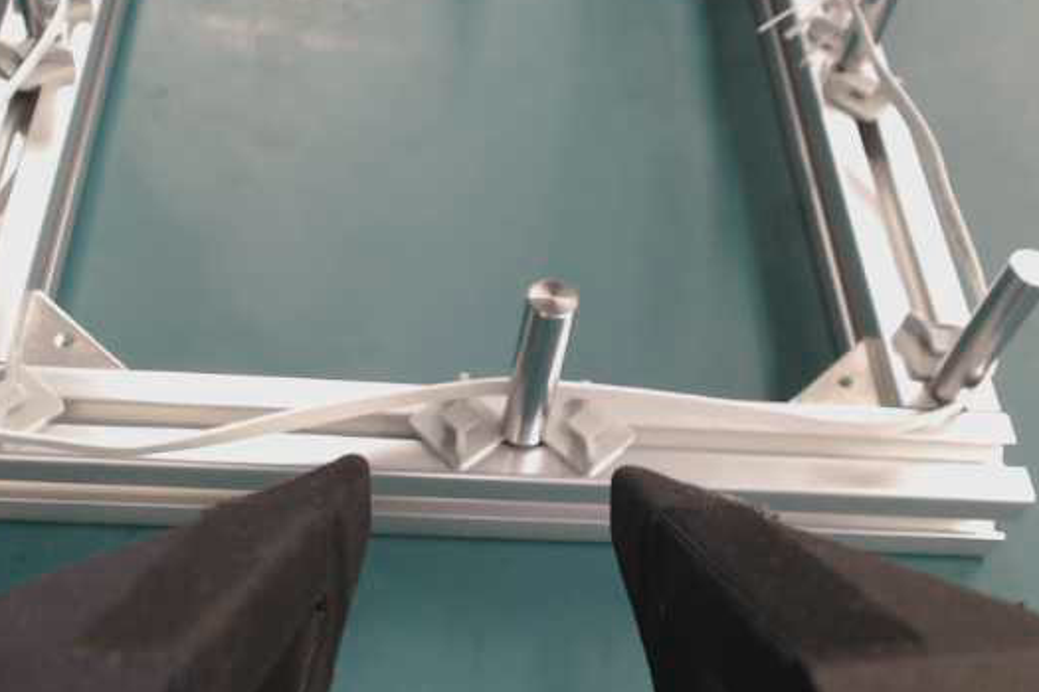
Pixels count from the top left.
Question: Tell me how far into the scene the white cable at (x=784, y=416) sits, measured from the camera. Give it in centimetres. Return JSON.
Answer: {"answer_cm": 34.7}

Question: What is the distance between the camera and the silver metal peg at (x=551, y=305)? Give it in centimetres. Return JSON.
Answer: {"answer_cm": 29.4}

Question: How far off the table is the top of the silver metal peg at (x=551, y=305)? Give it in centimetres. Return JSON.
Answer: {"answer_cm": 8.2}

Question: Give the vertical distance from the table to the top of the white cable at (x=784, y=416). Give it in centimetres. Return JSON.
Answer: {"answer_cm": 3.3}

